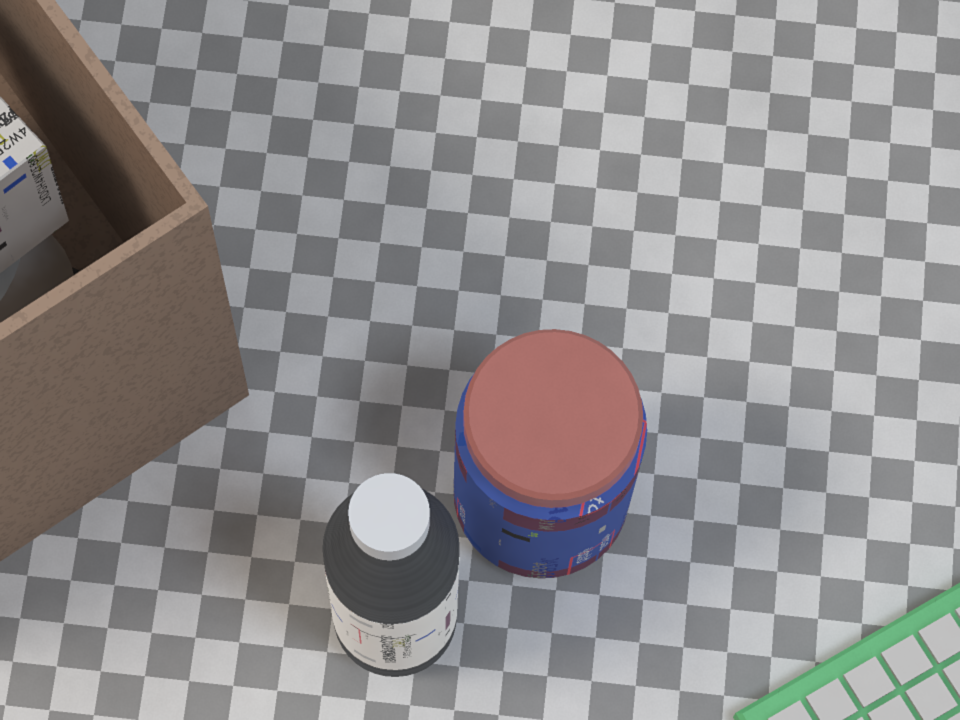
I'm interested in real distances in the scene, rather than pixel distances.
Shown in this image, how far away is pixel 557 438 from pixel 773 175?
231mm

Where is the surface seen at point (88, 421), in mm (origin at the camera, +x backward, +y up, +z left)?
(-1020, -25, 159)

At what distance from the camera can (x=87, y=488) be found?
1.087m

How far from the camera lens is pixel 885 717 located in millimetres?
1062

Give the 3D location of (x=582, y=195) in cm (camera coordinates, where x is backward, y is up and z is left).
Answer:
(-115.5, 7.5, -4.7)

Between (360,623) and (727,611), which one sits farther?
(727,611)

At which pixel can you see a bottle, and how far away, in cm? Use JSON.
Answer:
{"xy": [392, 575], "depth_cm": 95.2}

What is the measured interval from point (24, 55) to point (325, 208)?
6.43 inches

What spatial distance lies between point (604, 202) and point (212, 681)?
0.924 feet

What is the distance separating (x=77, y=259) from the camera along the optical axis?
3.732ft

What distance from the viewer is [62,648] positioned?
1.082 m

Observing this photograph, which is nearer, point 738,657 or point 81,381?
point 81,381

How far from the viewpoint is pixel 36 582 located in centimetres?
109.2

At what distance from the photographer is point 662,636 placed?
3.573ft

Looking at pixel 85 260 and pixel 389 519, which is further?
pixel 85 260

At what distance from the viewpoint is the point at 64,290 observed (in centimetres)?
90.2

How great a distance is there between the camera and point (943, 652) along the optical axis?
1072 millimetres

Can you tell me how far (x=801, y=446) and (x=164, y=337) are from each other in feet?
0.978
